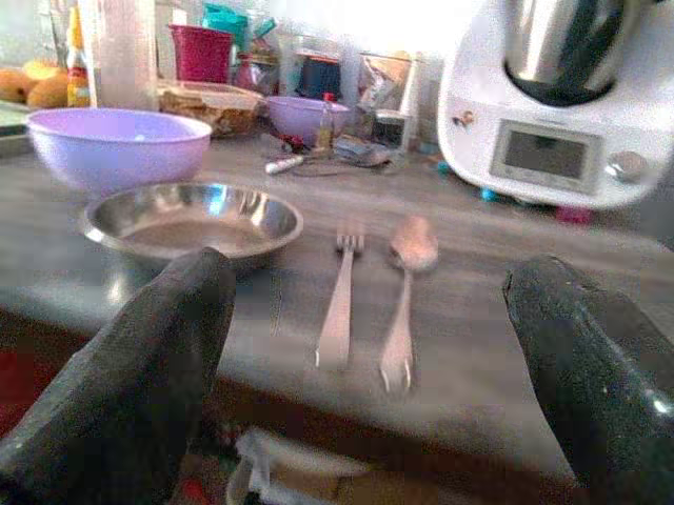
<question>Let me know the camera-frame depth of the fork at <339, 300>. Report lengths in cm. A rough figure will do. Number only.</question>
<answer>26</answer>
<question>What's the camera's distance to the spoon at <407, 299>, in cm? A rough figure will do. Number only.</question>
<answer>28</answer>
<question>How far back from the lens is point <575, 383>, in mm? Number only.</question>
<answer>71</answer>
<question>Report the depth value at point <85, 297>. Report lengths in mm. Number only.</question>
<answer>231</answer>
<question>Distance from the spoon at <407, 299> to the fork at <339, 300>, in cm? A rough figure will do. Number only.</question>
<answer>5</answer>
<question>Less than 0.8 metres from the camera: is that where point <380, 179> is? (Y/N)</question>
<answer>Y</answer>
